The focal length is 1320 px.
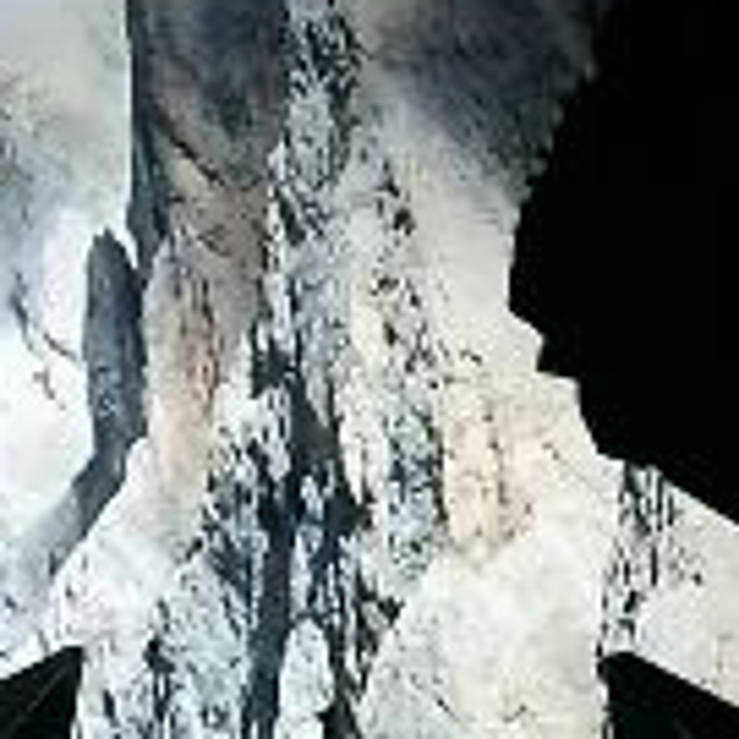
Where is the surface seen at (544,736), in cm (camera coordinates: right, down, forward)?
(5.4, 11.3, 39.9)

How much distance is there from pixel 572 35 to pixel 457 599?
0.176m

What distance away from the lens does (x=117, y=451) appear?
38.3cm

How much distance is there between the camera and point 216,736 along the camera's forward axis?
383mm

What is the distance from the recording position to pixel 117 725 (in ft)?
1.244

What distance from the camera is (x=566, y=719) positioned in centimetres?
40.0

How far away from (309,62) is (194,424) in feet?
0.370

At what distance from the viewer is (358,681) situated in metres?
0.395

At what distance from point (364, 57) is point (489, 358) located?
0.098 meters

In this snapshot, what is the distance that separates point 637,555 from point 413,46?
0.557 feet

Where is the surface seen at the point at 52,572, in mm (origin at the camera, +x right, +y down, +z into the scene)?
(-92, 59, 377)

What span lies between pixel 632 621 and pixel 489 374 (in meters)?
0.088

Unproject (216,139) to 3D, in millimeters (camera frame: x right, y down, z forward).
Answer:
(-45, -68, 394)

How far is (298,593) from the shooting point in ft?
1.293

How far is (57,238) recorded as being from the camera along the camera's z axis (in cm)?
38.5

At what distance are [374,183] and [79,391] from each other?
108 mm

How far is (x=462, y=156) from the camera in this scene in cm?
40.4

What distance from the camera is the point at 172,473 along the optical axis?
1.269 ft
